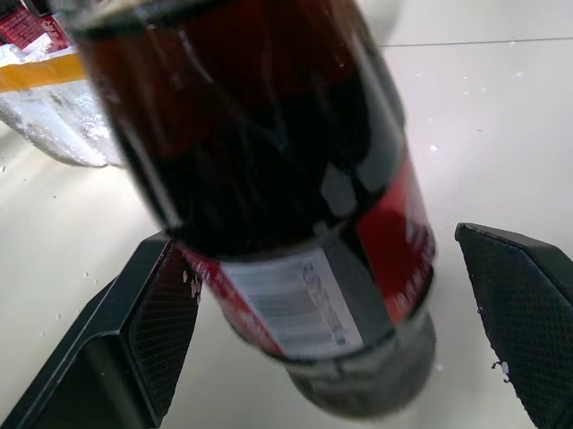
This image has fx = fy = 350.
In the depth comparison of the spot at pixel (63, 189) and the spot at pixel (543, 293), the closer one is the spot at pixel (543, 293).
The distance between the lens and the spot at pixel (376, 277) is 7 cm.
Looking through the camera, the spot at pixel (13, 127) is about 29 cm away.
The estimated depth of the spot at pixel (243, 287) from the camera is 7 cm.
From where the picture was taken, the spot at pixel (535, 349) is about 7 cm away.
